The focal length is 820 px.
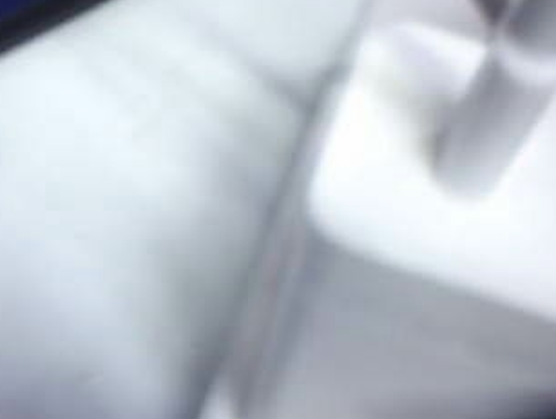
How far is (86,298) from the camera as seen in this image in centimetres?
17.4

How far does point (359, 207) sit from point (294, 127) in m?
0.132

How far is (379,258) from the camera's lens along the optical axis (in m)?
0.080

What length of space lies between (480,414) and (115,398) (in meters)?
0.089

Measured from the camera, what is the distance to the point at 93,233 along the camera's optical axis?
0.599 ft

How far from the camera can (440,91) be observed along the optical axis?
0.090 meters

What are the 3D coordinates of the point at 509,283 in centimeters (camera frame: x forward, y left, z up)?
(7.9, -2.1, -0.7)

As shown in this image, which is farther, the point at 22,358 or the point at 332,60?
the point at 332,60

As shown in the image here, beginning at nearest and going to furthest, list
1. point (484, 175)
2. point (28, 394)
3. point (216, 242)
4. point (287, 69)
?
point (484, 175) → point (28, 394) → point (216, 242) → point (287, 69)

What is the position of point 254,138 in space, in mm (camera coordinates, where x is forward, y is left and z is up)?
(207, 6, 18)

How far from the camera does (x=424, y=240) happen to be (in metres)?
0.080

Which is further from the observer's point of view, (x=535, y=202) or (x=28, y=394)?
(x=28, y=394)

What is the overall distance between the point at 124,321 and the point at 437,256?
106 mm

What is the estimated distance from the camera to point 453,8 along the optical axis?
0.691ft

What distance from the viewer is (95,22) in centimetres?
21.7

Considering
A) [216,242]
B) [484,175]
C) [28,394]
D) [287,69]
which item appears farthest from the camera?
[287,69]

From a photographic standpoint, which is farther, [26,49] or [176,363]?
[26,49]

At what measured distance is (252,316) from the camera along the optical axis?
17.9cm

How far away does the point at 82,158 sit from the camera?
19.3 cm

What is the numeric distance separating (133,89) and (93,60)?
0.55 inches

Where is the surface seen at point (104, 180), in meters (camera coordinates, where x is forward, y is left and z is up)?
(0.191, 0.041, 0.007)

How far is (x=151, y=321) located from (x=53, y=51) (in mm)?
80

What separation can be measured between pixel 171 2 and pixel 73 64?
0.119ft
